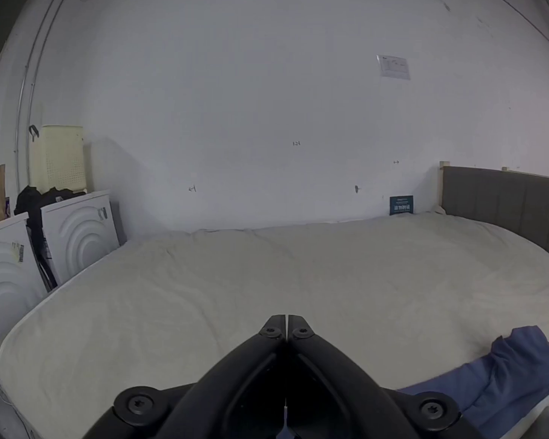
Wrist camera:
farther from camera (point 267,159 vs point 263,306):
point 267,159
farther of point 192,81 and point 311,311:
point 192,81
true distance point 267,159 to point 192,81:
69.7 cm
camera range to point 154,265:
75.8 cm
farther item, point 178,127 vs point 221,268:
point 178,127
